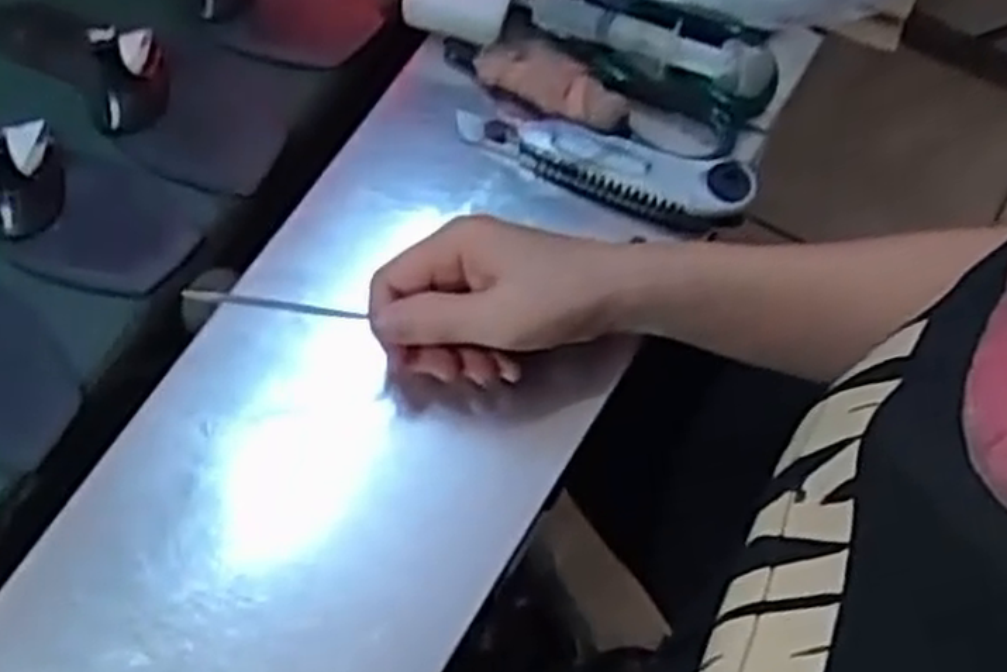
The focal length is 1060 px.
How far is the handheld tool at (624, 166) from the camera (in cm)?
56.3
